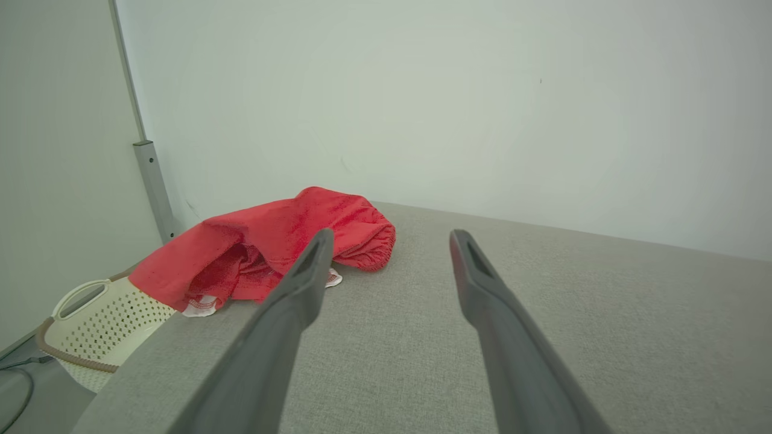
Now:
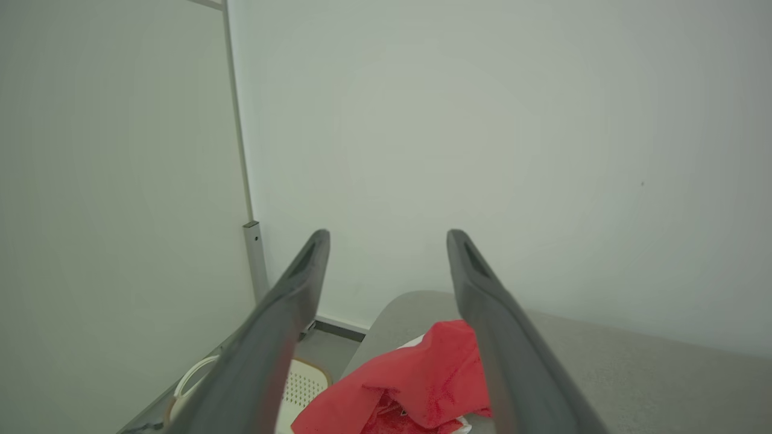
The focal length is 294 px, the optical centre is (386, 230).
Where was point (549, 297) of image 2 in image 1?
[453, 204]
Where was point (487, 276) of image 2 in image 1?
on the gripper
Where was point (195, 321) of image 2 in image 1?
[77, 244]
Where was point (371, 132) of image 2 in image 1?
[269, 26]
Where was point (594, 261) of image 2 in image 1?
[492, 164]
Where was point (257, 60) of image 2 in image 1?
out of view
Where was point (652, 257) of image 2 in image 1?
[543, 157]
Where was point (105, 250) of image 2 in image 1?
out of view
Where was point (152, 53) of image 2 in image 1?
out of view
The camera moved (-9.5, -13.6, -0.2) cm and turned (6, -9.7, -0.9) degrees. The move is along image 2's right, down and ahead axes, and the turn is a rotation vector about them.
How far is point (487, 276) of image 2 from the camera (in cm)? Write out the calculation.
In image 1: it moves with the camera, so can't triangulate
Depth by eye ≈ 8.5 cm
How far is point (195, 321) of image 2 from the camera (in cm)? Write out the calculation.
In image 1: (77, 244)
Lens distortion: too large to triangulate
Depth by eye ≈ 71.7 cm
